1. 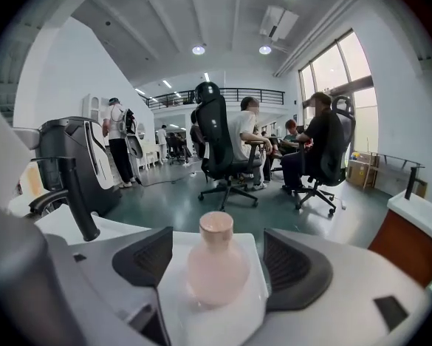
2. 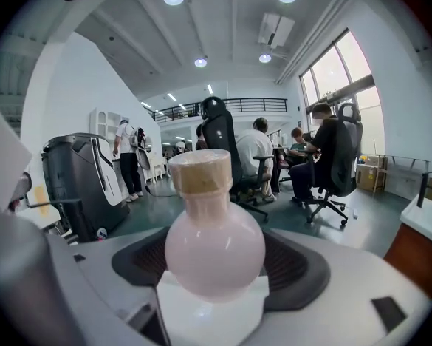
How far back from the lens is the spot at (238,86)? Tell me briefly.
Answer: I'd estimate 530 cm.
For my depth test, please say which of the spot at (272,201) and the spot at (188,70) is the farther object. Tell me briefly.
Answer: The spot at (188,70), it's more distant.
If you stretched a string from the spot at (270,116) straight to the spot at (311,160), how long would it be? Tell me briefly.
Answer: approx 580 cm
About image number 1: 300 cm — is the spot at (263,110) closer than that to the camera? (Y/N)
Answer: N
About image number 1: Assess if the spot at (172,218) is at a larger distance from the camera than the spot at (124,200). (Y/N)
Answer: N
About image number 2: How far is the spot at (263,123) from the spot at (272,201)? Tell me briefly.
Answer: Just about 107 cm.
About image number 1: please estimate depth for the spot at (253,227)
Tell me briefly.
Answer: Estimated at 83 cm.
